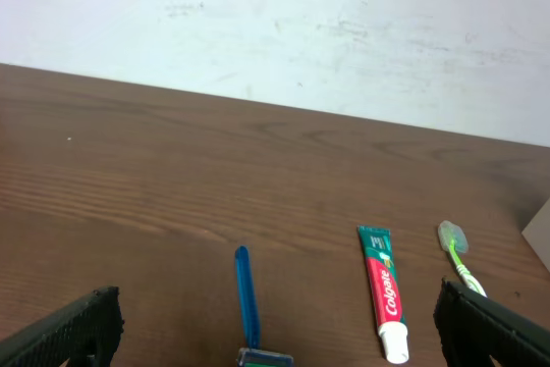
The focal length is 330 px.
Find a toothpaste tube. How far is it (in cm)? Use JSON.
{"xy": [375, 236], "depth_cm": 34.0}
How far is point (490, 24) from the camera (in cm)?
49.8
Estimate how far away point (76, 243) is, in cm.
29.5
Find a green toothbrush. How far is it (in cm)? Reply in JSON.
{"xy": [454, 243], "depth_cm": 34.7}
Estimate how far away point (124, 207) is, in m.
0.340
